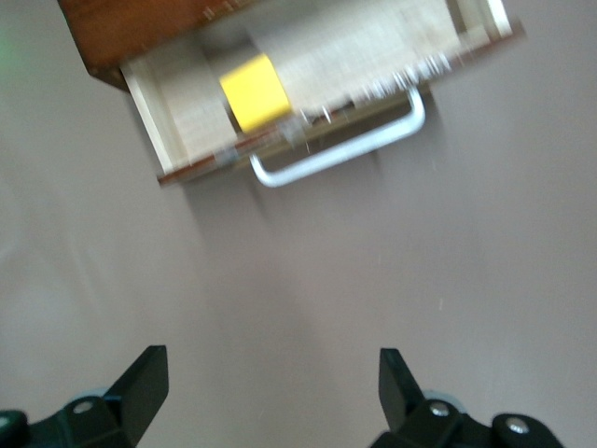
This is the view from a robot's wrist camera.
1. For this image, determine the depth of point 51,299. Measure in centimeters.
55.3 cm
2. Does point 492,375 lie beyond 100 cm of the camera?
No
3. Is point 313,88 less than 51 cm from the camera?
Yes
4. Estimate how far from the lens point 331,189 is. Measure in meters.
0.489 m
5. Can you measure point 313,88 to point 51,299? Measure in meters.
0.509 m
